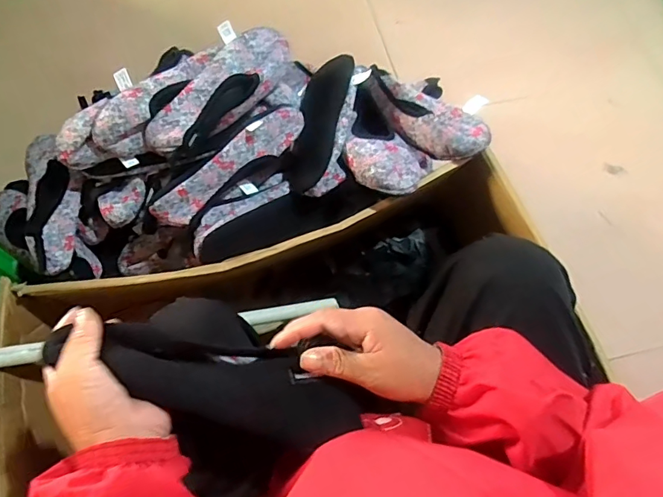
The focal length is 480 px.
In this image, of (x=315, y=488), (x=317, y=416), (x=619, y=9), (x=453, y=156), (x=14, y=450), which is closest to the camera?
(x=315, y=488)

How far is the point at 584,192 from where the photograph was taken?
4.110 ft

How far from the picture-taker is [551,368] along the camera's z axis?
430 mm

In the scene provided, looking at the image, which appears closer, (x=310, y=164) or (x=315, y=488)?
(x=315, y=488)

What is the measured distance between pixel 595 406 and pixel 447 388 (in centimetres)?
12.4

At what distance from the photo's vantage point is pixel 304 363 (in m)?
0.36

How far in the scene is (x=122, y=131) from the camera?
2.195ft

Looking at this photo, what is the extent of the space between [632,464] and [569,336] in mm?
216

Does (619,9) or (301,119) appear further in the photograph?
(619,9)

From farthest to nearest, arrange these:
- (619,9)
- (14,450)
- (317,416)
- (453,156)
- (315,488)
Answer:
(619,9) > (453,156) > (14,450) > (317,416) > (315,488)

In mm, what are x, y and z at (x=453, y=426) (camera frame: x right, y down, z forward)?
(95, 141, 386)

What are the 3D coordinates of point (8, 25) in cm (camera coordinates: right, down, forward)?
(-85.9, -59.4, 122.6)

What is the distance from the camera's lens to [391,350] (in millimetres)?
375

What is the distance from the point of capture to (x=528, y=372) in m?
0.40

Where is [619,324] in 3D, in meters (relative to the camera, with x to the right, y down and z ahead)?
(0.704, 0.189, 1.241)

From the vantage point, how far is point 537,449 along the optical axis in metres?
0.38

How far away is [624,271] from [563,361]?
0.89 metres

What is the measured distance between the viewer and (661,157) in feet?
3.77

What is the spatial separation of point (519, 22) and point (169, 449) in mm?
1482

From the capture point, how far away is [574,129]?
1252mm

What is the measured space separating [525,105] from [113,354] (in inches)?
50.22

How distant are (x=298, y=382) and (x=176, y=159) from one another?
42.5 cm

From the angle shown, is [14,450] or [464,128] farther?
[464,128]
